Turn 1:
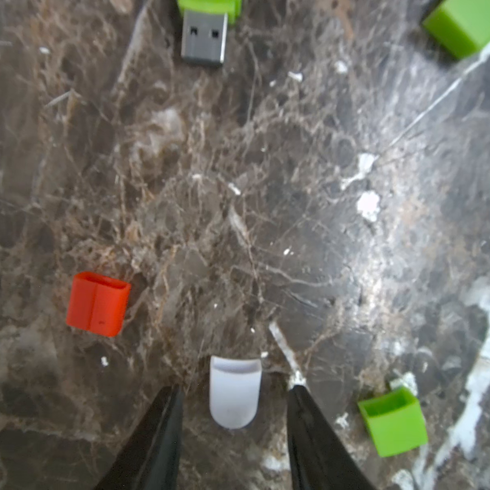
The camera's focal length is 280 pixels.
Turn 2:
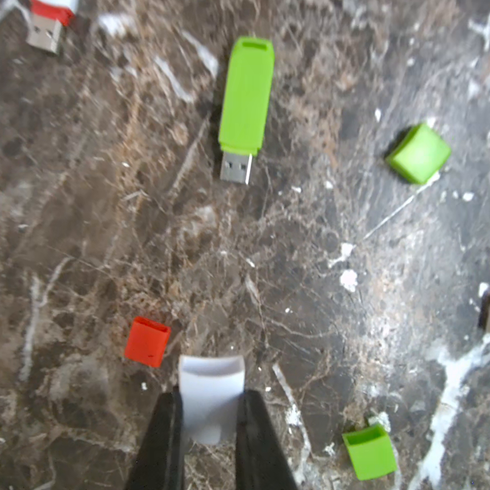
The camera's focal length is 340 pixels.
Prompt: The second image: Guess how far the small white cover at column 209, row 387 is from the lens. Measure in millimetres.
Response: 89 millimetres

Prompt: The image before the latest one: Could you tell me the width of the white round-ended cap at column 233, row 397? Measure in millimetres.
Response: 17 millimetres

